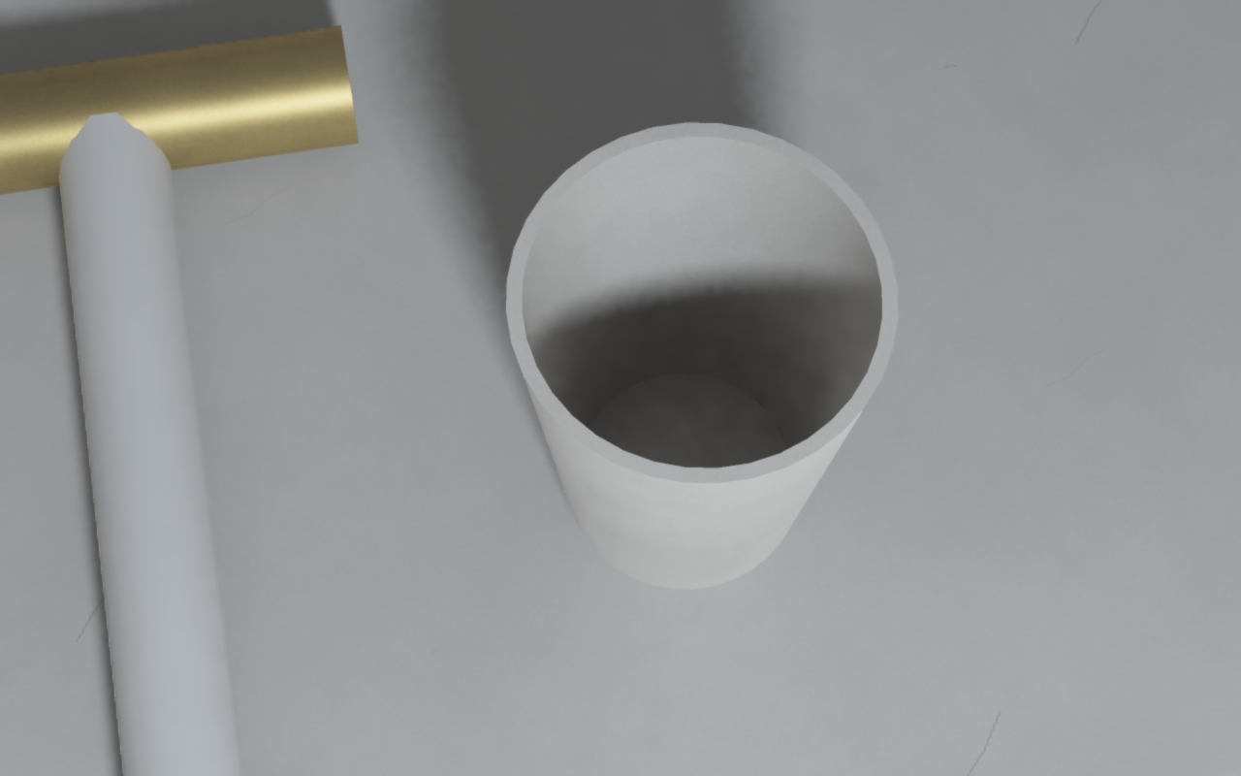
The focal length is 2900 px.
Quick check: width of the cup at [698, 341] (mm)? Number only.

73

